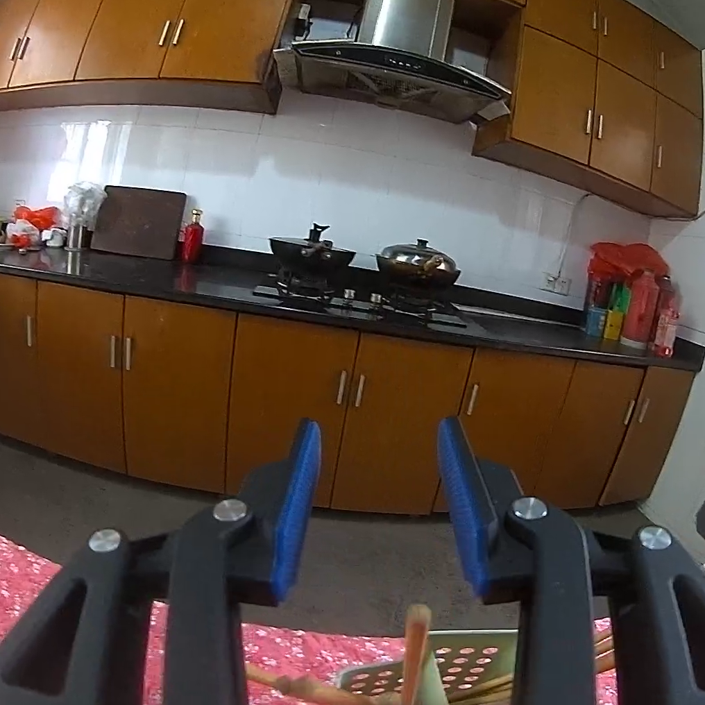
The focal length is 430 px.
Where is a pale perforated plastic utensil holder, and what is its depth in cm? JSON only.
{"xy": [468, 657], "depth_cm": 21.2}
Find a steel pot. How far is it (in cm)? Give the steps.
Location: (410, 266)
Endpoints: (377, 264), (454, 262)
Apparent span = √((454 - 377)² + (264 - 262)²) = 77 px
True span ≈ 26.4 cm
Depth = focal length × true span / apparent span = 430 × 26.4 / 77 = 147.4 cm
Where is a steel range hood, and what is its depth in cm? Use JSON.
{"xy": [395, 65], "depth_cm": 119.7}
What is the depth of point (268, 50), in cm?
117.9
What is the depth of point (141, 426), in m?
1.20
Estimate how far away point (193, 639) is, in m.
0.05
